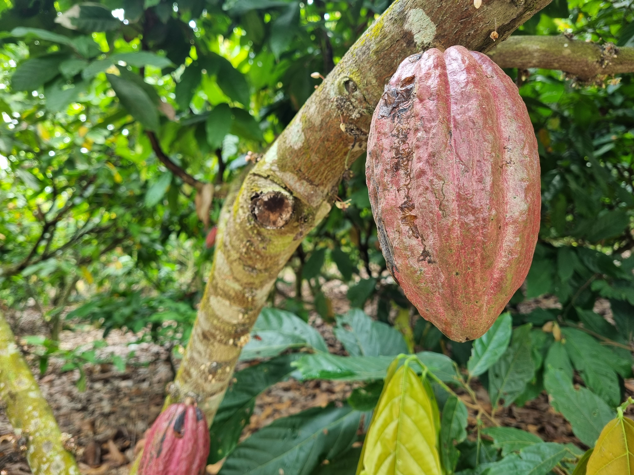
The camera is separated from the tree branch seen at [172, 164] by 77.2 cm.
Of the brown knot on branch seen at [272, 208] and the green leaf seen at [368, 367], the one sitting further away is the green leaf.
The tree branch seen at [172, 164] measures 1.5 cm across.
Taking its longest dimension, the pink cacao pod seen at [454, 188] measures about 15.6 cm.
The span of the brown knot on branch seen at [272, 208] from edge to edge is 3.4 cm.
